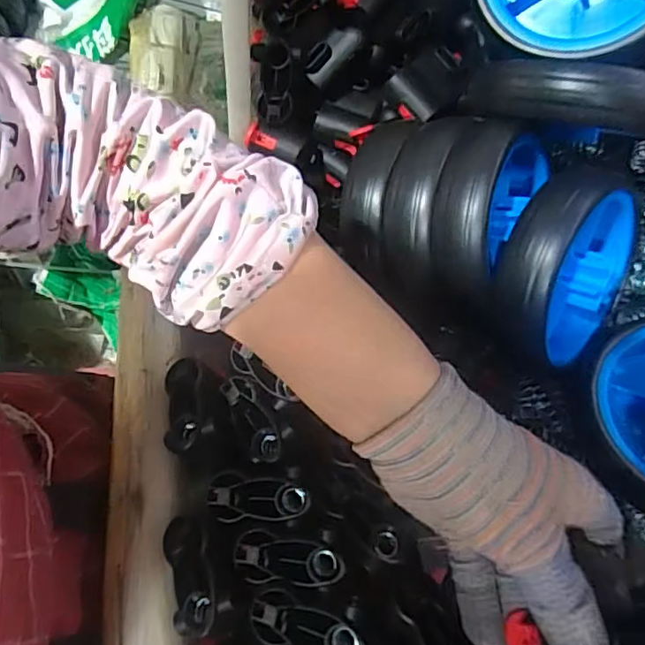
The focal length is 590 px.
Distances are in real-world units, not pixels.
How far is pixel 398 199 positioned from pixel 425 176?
2.2cm

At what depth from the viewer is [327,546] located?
34.2cm

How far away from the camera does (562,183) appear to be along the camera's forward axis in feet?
1.159

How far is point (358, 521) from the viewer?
1.167ft

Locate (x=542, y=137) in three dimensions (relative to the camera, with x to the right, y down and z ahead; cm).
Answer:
(13.7, -11.8, 37.6)

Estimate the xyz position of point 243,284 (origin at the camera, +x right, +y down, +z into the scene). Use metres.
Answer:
(-0.036, -0.018, 0.261)

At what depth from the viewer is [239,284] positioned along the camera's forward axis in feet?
0.857

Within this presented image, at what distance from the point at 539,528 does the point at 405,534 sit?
0.126 m

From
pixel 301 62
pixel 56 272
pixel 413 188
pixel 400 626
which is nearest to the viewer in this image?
pixel 400 626

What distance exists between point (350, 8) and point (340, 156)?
0.119 m

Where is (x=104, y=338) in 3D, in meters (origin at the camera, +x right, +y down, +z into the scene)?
(-0.371, 0.026, 0.970)

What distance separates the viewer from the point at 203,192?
26.1 centimetres

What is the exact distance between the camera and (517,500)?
0.792 feet

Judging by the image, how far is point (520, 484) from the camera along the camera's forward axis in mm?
245

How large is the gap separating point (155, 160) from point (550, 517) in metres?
0.223

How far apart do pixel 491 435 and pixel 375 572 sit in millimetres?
135

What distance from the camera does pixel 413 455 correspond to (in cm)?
25.3

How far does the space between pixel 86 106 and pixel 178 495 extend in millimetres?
241

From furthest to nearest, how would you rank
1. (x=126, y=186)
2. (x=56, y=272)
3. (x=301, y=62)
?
(x=56, y=272)
(x=301, y=62)
(x=126, y=186)

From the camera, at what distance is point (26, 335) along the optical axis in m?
0.912

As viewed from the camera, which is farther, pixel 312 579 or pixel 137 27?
pixel 137 27

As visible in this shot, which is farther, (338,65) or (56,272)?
(56,272)

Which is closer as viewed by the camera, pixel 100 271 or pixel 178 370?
pixel 178 370
